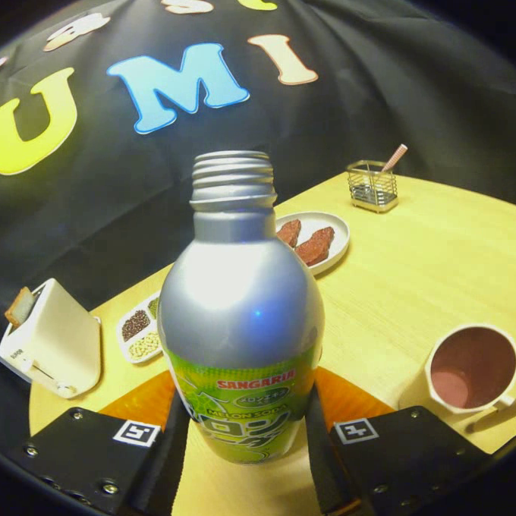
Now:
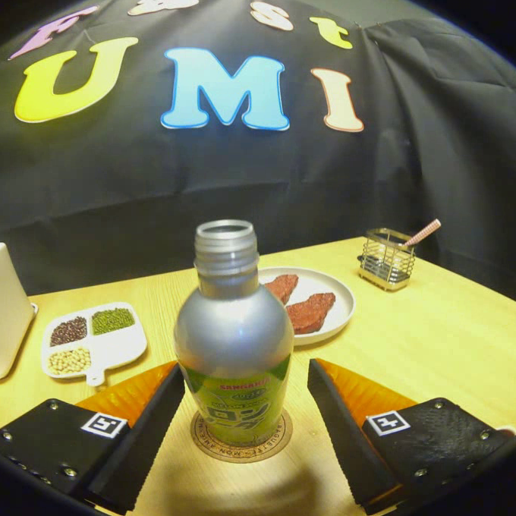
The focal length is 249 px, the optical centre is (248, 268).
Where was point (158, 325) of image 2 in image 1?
hidden
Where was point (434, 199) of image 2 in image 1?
[405, 121]
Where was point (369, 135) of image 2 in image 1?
[326, 80]
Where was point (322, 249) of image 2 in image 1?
[315, 191]
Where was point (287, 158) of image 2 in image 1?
[259, 123]
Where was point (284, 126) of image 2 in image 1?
[245, 96]
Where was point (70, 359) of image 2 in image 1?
[145, 344]
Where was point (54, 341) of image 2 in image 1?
[126, 337]
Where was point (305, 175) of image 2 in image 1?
[279, 133]
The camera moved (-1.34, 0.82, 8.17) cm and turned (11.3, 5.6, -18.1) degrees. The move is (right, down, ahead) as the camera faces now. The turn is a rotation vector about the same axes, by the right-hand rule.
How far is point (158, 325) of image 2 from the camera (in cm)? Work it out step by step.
Same point in image 1: hidden, so can't triangulate
Depth by eye ≈ 31.4 cm
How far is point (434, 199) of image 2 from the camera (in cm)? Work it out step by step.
Same point in image 1: (405, 121)
Lens distortion: too large to triangulate
Depth by eye ≈ 66.7 cm
